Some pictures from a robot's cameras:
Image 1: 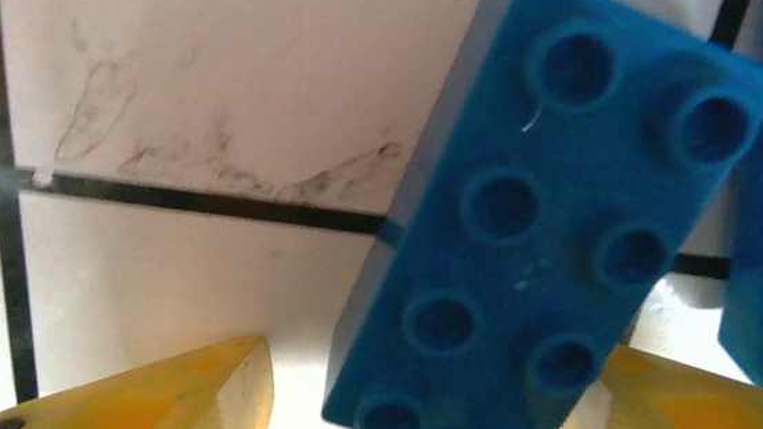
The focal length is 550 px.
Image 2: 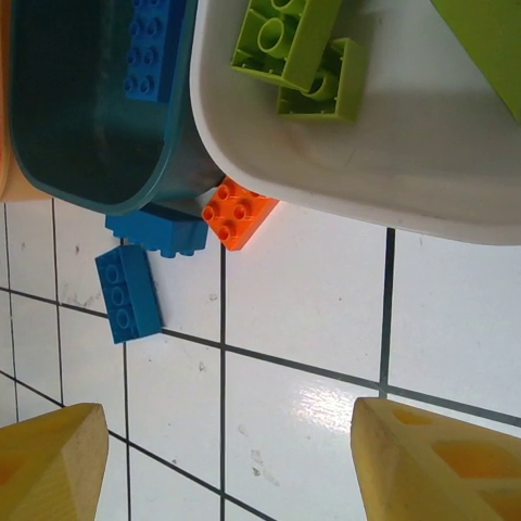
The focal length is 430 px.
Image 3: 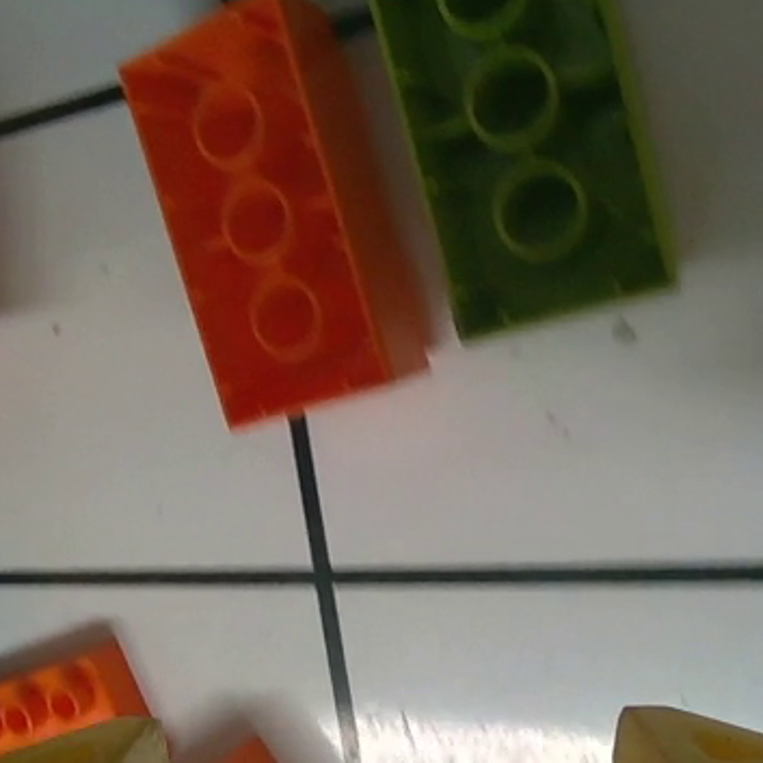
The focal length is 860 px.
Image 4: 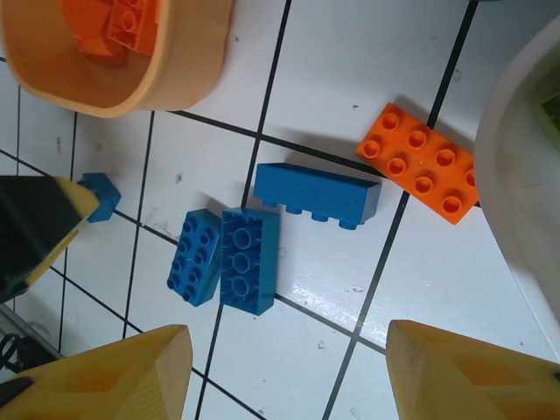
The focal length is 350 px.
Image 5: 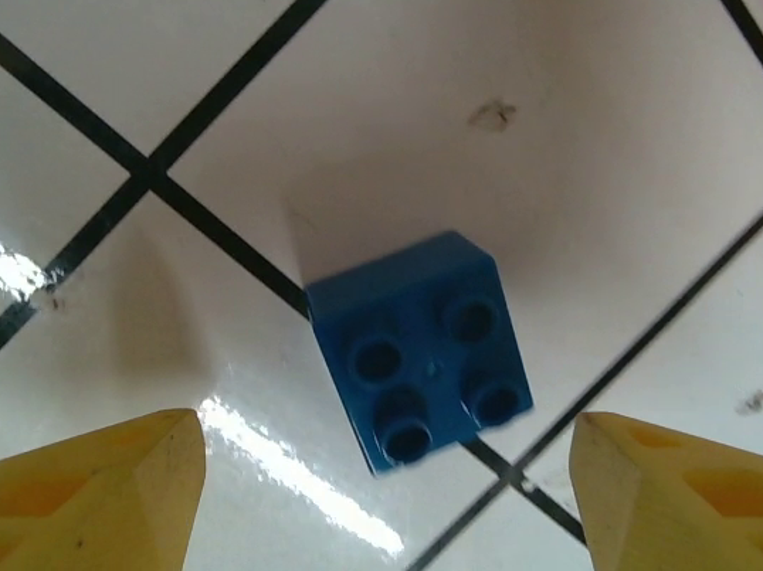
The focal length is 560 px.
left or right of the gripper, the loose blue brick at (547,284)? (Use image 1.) right
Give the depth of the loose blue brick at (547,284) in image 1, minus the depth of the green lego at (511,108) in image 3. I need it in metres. -0.057 m
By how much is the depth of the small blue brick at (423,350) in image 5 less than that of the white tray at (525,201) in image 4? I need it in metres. 0.068 m
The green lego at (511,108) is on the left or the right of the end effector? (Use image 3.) right
